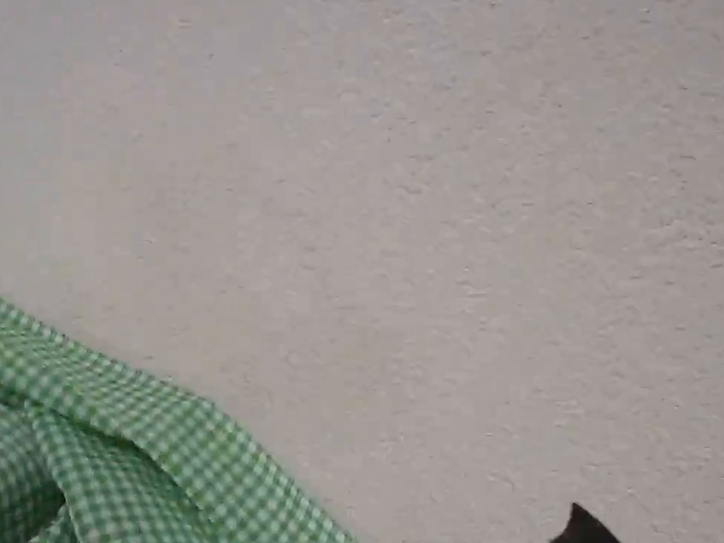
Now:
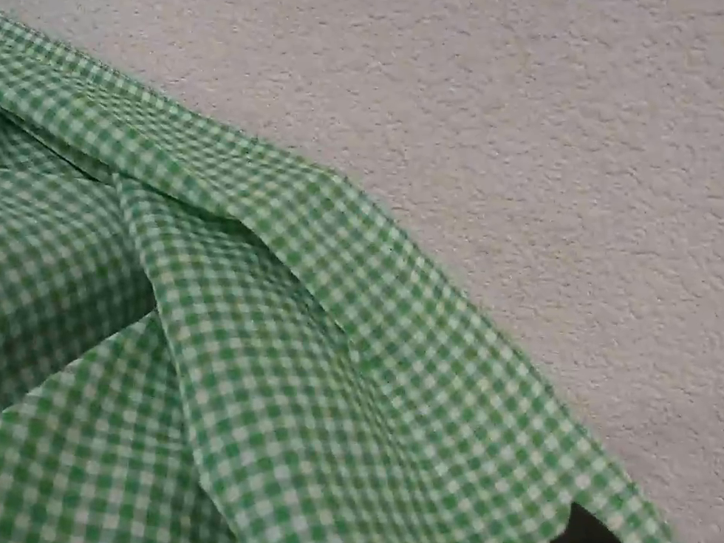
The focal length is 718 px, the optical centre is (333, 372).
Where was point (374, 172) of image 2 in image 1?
[237, 399]
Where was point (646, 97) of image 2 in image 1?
[429, 353]
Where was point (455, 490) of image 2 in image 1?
out of view
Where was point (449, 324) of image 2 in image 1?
[297, 517]
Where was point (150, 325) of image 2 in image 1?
[63, 527]
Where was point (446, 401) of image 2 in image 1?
out of view
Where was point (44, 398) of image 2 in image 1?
out of view
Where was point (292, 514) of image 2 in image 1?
out of view
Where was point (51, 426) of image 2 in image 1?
out of view
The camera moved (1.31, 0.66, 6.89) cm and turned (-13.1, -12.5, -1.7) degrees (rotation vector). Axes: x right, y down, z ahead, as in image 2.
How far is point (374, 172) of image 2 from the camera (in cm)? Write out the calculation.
Same point in image 1: (237, 399)
Lens distortion: small
With the camera's turn undone = (237, 399) rotated by (13.1, 12.5, 1.7) degrees = (396, 232)
Disparity in y = 232 - 172 = 60 px
Pixels from centre = 232 - 372 = -140 px
Depth = (focal length * move down - pixels from centre * move ahead) / disparity = (718 * 0.66 - (-140) * 6.89) / 60 = (473.88 - (-964.6)) / 60 = 1438.48 / 60 = 24.0 cm
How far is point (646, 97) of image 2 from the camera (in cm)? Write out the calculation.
Same point in image 1: (429, 353)
Lens distortion: too large to triangulate
Depth by eye ~ 18.3 cm
